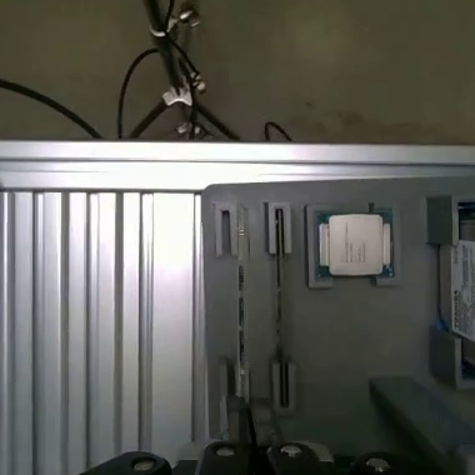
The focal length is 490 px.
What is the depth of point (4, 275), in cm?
36.2
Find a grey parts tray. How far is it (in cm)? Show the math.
Position in the image: (351, 331)
Edges: (344, 181), (352, 452)
Size in the image = √((352 - 344)² + (452 - 181)²) = 271 px
True size ≈ 19.6 cm
Depth = focal length × true size / size in the image = 490 × 19.6 / 271 = 35.4 cm
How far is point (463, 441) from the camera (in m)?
0.23
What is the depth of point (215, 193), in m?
0.35
